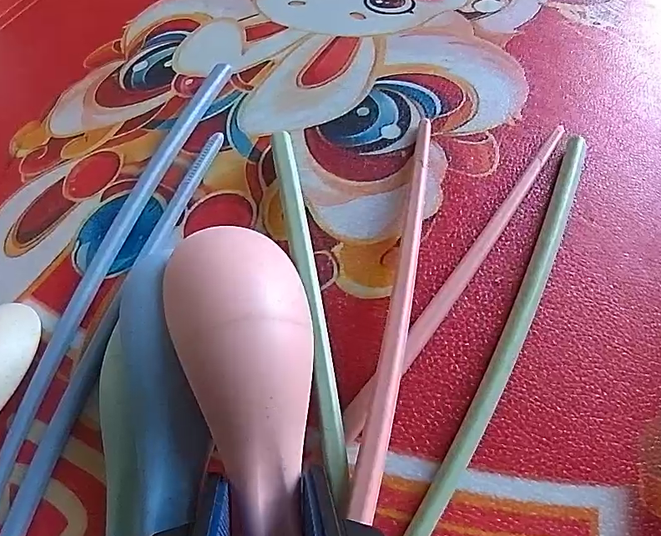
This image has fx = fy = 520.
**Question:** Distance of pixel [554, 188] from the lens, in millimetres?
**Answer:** 184

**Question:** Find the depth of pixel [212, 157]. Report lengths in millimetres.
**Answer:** 193

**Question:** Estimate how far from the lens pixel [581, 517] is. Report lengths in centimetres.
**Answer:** 12.1

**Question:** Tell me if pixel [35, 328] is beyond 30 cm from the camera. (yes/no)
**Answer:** No.

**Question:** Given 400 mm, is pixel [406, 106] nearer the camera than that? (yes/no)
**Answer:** Yes.

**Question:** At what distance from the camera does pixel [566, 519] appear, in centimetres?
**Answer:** 12.1

